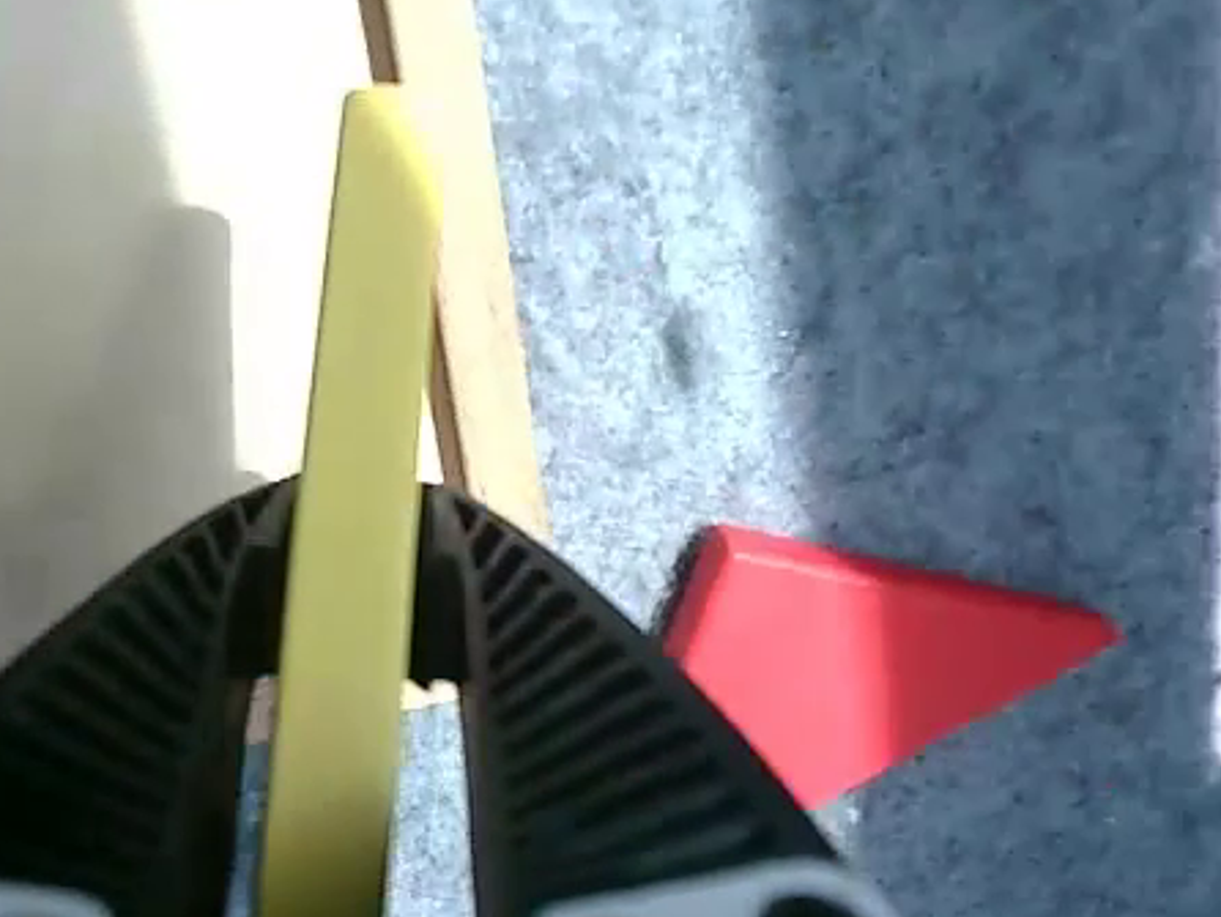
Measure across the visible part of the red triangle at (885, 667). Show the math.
Real span ≈ 3.5 cm
Endpoints: (860, 782), (908, 568)
Apparent span = √((908 - 860)² + (782 - 568)²) = 219 px
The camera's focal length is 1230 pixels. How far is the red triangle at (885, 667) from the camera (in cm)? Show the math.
Depth = focal length · real span / apparent span = 1230 · 3.5 / 219 = 19.7 cm
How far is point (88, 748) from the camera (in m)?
0.087
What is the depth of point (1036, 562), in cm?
19.4
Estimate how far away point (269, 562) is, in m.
0.110
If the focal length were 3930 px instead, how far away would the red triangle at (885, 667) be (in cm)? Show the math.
Depth = focal length · real span / apparent span = 3930 · 3.5 / 219 = 62.8 cm
